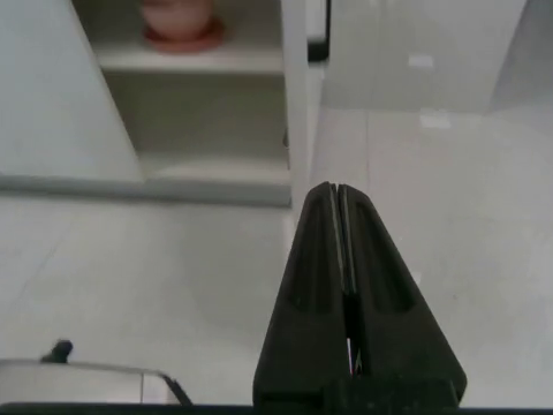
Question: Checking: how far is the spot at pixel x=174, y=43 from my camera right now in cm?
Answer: Close to 76.1 centimeters.

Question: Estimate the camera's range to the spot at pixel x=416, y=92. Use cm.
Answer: Around 130.9 centimeters.

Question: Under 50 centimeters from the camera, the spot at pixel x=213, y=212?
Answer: no

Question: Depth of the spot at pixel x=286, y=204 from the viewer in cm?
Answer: Depth: 101.1 centimeters.

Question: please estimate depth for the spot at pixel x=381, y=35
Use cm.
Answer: The depth is 118.0 centimeters.

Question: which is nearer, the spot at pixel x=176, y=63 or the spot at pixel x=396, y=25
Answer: The spot at pixel x=176, y=63 is in front.

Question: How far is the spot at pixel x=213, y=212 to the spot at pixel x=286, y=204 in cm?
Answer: I get 19.5 centimeters.

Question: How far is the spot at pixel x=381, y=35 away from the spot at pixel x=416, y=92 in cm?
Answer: They're about 25.3 centimeters apart.

